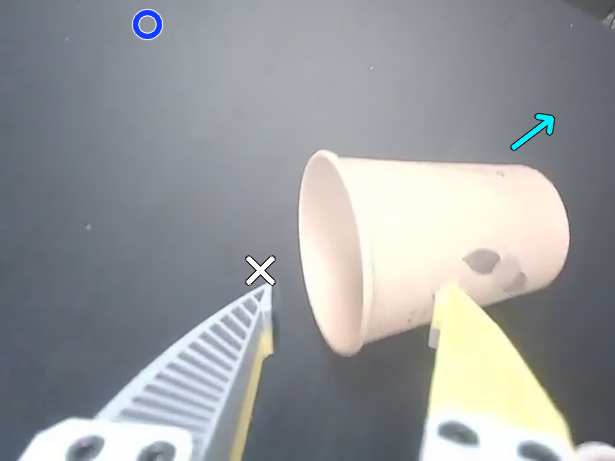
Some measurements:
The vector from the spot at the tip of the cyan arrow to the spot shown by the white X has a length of 6.4 in.
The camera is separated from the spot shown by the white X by 7.7 in.
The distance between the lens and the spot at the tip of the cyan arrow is 8.7 in.
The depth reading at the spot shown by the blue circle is 8.1 in.
